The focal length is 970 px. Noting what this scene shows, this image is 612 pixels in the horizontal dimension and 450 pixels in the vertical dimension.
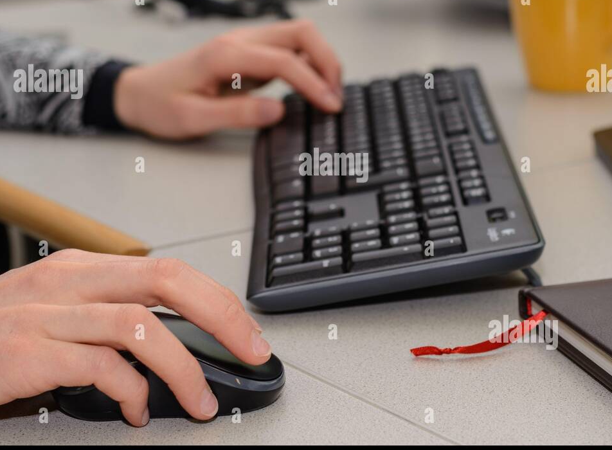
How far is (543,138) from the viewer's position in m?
0.81

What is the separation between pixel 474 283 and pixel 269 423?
0.18 meters

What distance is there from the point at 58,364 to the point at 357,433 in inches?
5.4

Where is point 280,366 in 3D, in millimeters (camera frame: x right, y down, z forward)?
(-12, 69, 474)

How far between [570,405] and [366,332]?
125 millimetres

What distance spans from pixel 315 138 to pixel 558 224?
0.21 metres

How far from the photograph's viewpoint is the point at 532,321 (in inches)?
19.3

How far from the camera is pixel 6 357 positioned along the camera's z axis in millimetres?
441

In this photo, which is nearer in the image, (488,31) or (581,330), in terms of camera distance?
(581,330)

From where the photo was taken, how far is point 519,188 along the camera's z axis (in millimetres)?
602

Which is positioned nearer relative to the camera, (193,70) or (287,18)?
(193,70)

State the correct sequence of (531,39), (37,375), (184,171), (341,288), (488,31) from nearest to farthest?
(37,375), (341,288), (184,171), (531,39), (488,31)

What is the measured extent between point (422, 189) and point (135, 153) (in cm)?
31

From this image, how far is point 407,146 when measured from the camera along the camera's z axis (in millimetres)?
700

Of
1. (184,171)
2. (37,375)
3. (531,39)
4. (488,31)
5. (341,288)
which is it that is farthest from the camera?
(488,31)

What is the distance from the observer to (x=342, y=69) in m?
1.05

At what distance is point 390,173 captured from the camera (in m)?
0.66

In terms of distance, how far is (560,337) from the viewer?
0.49 meters

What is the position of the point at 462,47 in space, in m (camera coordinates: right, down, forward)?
(0.18, -0.21, 1.12)

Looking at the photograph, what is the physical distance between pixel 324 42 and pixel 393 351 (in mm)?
400

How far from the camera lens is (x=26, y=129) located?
0.91 meters

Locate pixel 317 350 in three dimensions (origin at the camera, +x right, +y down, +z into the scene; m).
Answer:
(0.01, 0.07, 0.52)
